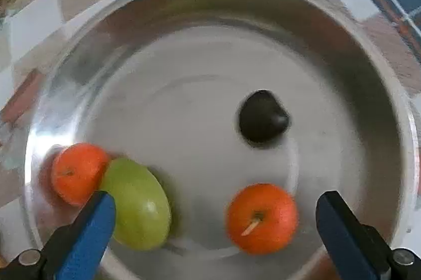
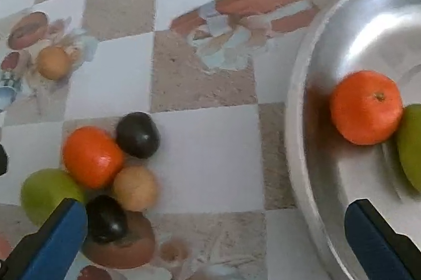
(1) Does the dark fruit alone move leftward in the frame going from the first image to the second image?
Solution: Yes.
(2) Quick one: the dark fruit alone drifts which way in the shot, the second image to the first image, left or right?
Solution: Right.
